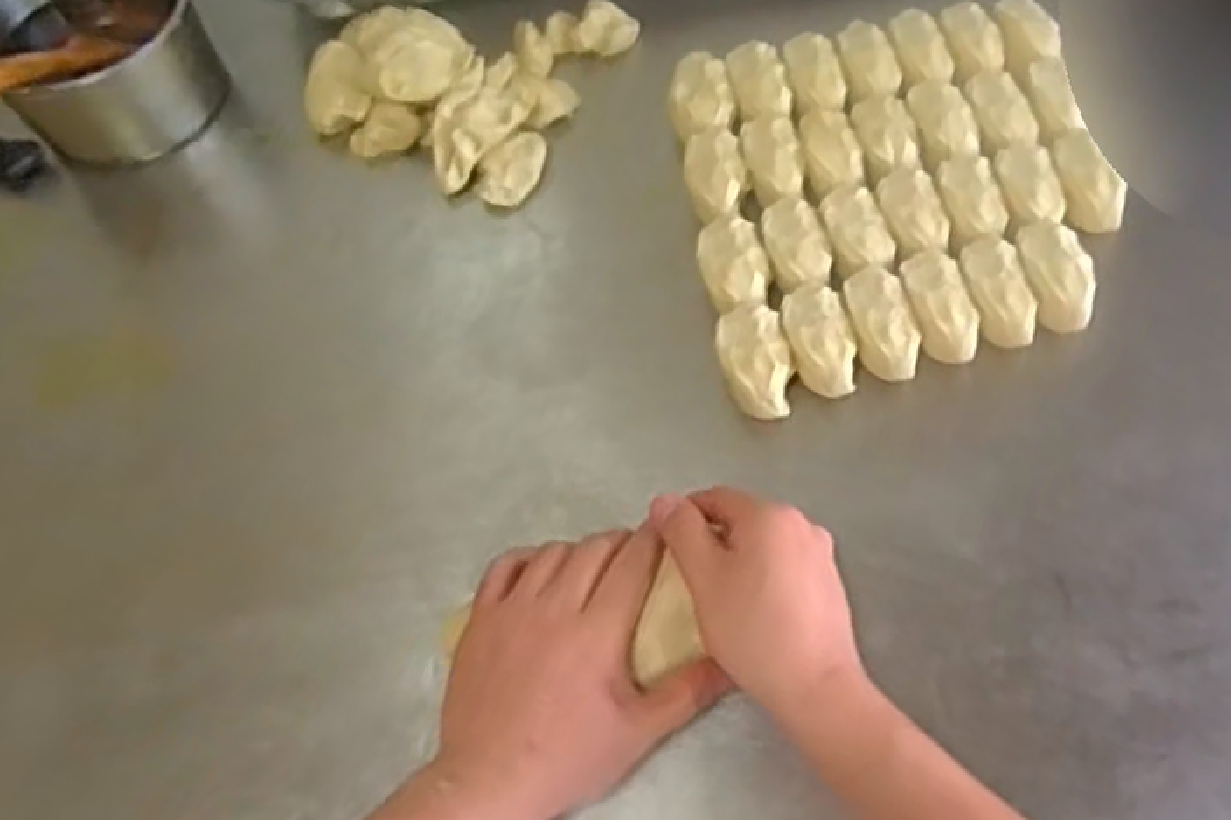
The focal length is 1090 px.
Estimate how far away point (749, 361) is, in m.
0.67
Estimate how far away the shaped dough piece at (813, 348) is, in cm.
69.9
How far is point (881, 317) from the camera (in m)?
0.68
